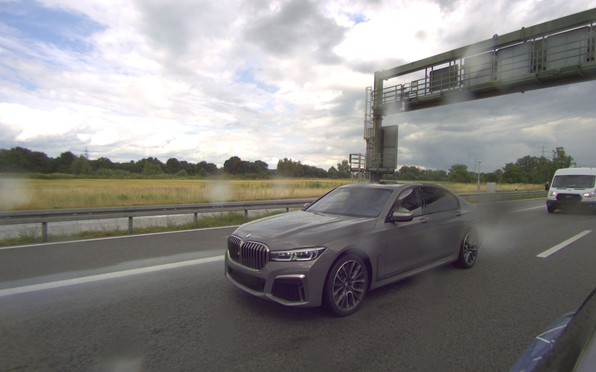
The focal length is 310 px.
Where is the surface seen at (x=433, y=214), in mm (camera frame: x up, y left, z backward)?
(-419, -2046, -4745)

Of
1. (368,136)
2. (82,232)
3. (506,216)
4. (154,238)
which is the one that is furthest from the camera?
(368,136)

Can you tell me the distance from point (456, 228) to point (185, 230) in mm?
7209

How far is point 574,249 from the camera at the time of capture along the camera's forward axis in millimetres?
7059

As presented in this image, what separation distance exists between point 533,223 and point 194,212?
1224cm

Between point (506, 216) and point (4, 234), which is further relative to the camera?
point (506, 216)

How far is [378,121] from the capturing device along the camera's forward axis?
2255 cm

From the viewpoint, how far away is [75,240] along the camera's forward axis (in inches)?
302

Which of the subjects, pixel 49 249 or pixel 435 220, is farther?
pixel 49 249

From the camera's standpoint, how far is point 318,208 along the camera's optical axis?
214 inches

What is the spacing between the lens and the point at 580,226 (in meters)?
10.9

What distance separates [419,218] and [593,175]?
738 inches

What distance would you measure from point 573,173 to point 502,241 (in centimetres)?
1296

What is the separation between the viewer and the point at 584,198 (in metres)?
15.5

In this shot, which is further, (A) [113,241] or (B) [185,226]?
(B) [185,226]

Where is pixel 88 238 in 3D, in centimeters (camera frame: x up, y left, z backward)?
(-129, 530, -788)

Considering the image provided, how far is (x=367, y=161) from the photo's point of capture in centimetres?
2164

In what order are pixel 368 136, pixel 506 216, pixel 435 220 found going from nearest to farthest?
pixel 435 220 < pixel 506 216 < pixel 368 136

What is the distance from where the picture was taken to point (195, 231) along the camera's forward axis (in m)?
9.04

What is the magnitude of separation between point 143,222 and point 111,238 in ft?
14.7

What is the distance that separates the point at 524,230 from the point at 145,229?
11.8 m

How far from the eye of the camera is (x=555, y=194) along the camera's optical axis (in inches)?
648

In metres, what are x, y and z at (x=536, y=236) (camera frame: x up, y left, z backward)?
(-1.35, -6.60, -8.69)
